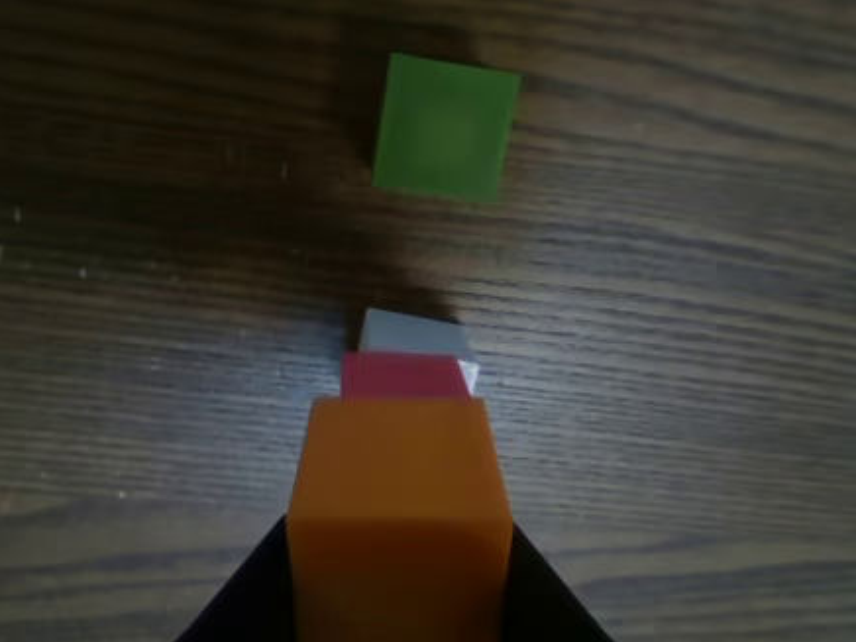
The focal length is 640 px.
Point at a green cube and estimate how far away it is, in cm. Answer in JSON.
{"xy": [444, 128], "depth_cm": 12.6}
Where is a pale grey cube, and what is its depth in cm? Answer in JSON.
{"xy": [413, 334], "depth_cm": 15.7}
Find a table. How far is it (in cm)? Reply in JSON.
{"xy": [756, 360], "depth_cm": 17.8}
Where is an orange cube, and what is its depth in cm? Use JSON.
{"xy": [401, 466], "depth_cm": 8.1}
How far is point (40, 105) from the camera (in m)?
0.146
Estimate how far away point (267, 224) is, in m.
0.158
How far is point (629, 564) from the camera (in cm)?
19.8
